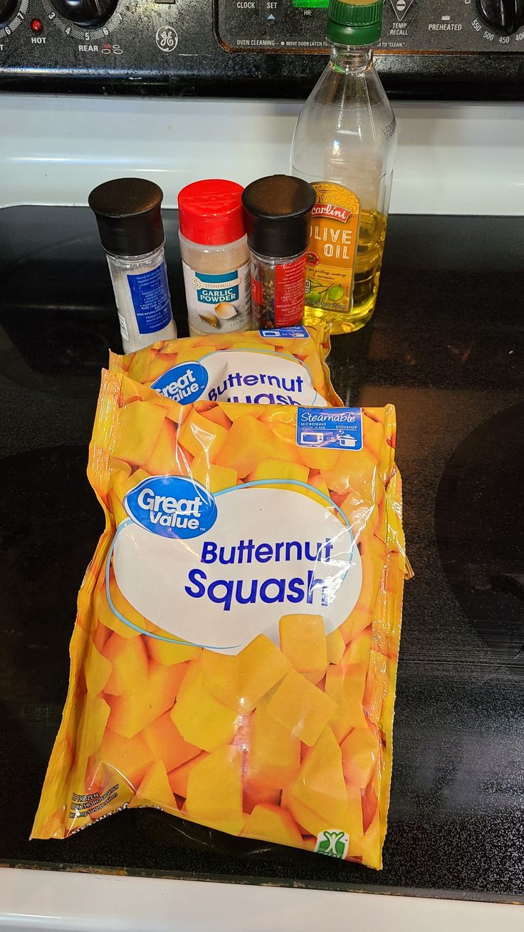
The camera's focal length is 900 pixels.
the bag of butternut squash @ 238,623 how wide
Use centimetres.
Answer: 18 centimetres
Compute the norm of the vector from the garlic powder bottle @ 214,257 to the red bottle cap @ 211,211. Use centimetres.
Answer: 3 centimetres
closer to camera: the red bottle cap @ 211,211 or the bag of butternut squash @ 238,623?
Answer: the bag of butternut squash
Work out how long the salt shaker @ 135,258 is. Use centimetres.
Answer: 12 centimetres
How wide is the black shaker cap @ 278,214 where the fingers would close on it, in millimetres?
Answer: 54 millimetres
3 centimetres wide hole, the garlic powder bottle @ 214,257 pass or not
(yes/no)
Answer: no
